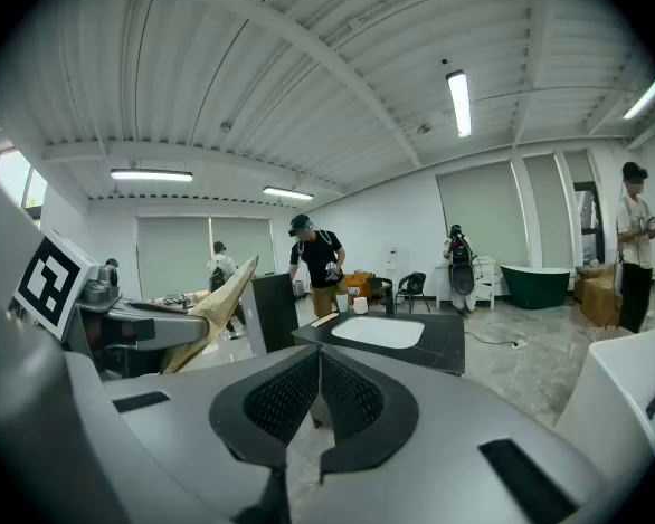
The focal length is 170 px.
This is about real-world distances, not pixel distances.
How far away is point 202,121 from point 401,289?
3.748 meters

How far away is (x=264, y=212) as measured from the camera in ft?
13.964

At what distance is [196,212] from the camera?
307.3 centimetres

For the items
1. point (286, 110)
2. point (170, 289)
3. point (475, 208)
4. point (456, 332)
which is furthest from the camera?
point (170, 289)

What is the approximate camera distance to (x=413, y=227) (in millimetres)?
3153

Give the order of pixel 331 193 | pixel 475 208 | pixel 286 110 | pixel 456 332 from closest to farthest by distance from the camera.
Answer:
1. pixel 456 332
2. pixel 286 110
3. pixel 475 208
4. pixel 331 193

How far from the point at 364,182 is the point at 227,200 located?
324.8 centimetres

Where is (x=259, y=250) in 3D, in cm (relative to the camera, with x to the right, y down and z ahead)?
(-180.1, -29.5, 429.8)

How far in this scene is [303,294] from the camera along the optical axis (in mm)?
4703

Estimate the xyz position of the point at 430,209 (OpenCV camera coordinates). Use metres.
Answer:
(2.019, -1.021, 2.911)

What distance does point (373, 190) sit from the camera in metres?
3.587

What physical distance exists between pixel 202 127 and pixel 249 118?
571mm

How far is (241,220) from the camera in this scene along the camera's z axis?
156.23 inches

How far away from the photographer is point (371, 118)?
173.5cm

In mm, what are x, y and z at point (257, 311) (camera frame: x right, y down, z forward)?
(-510, 361, 1156)

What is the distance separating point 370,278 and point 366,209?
1.692 m

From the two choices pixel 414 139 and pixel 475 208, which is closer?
pixel 414 139

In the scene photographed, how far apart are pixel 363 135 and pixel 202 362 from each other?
3909mm

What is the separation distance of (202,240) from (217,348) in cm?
243.5

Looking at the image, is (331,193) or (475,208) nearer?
(475,208)

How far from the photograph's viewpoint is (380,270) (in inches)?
143.46

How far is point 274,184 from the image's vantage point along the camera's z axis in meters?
3.290

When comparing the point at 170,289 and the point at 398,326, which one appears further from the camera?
the point at 170,289
